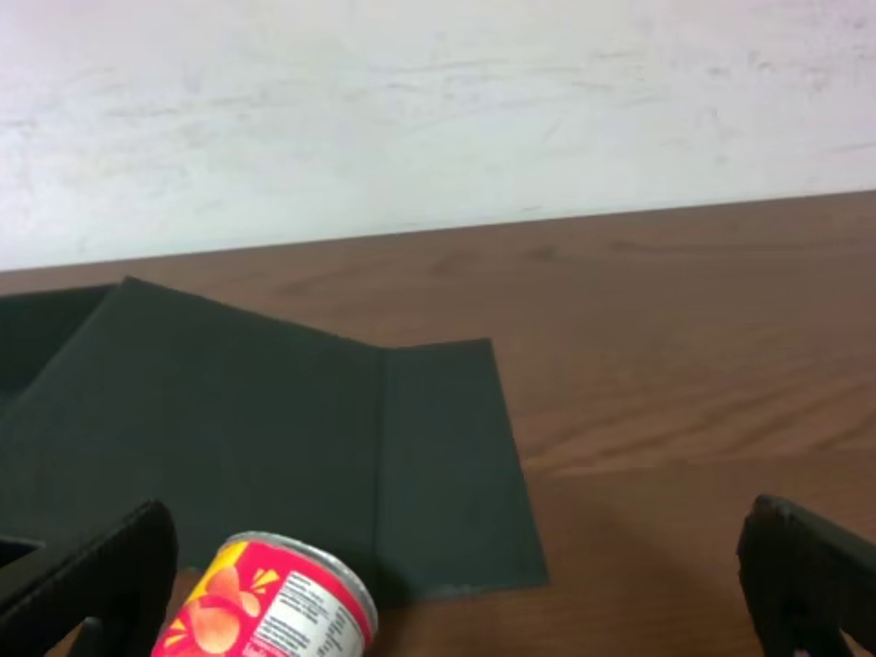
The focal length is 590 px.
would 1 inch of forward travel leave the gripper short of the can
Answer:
Yes
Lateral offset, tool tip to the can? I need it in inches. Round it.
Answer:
2 to the left
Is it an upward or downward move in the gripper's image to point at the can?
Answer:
down
